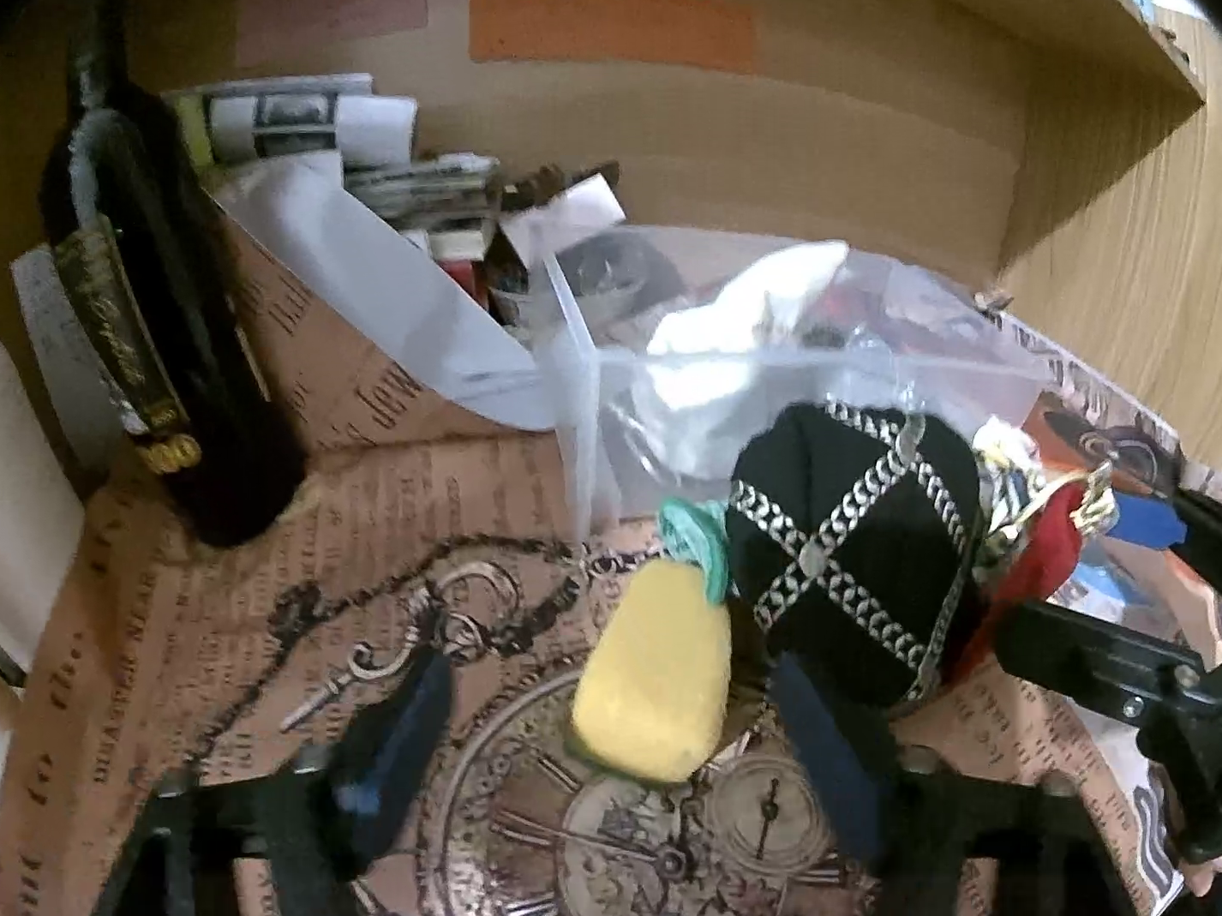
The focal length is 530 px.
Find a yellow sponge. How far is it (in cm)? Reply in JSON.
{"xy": [655, 684], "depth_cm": 12.1}
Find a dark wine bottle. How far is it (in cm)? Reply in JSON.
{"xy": [245, 460], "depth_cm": 19.0}
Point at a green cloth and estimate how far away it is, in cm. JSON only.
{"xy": [692, 529], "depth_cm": 15.1}
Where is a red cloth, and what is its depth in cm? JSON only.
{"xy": [1050, 556], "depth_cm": 9.7}
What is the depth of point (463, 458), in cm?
23.0
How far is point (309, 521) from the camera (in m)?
0.200
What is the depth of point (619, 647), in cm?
12.9
